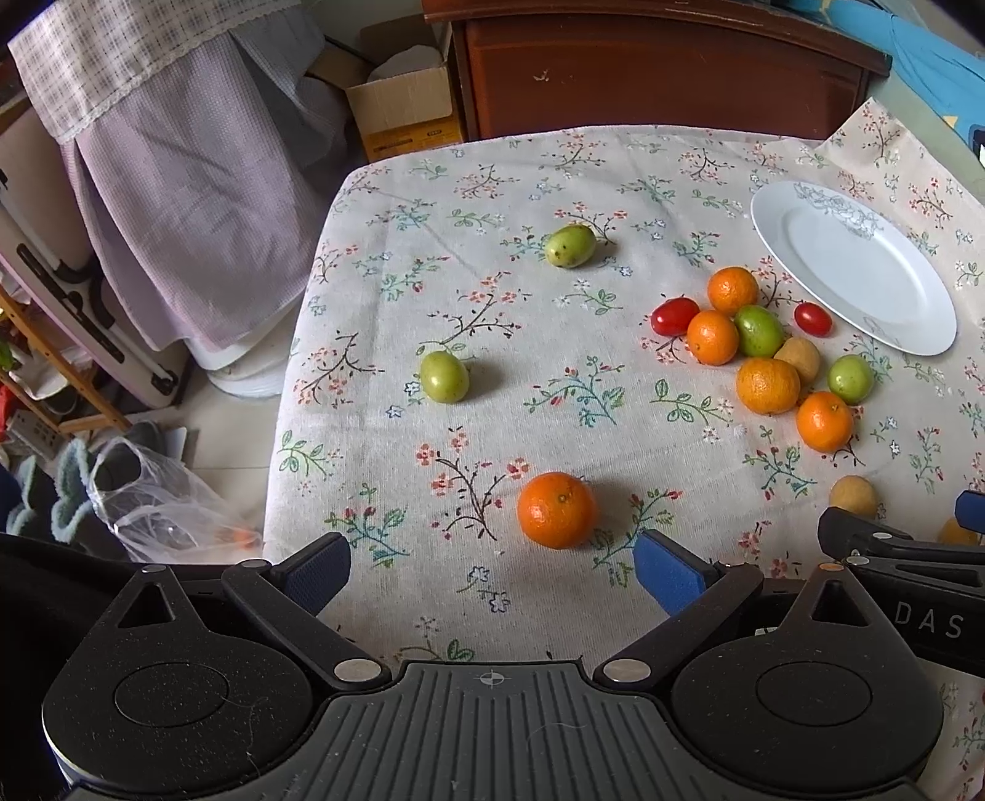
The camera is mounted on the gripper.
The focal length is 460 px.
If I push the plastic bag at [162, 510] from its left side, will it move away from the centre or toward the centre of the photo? Toward the centre.
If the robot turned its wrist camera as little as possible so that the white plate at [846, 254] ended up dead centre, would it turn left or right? Right.
